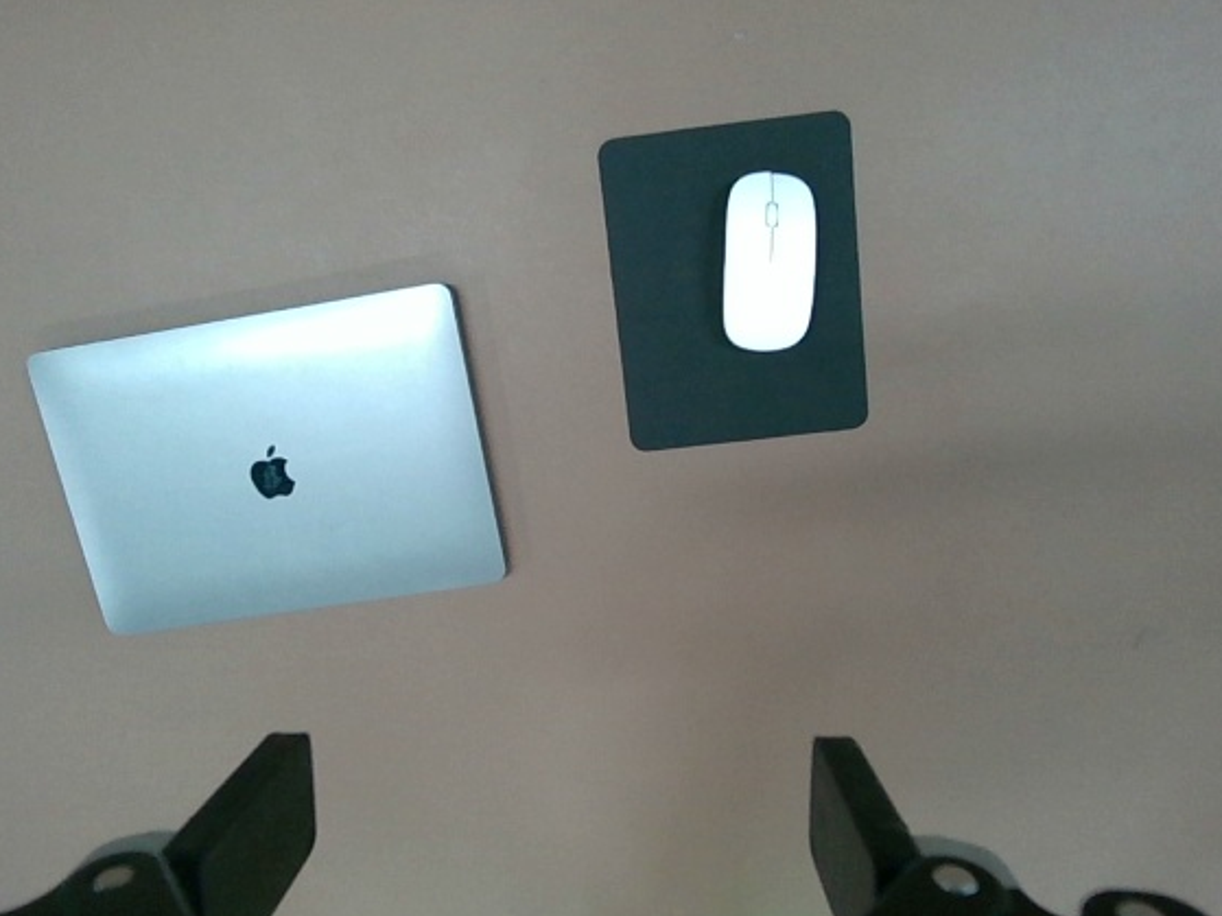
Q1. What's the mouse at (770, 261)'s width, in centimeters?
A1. 5.9 centimeters, roughly.

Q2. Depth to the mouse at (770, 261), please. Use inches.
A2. I'd say 21.2 inches.

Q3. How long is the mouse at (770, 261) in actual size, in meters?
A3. close to 0.112 meters

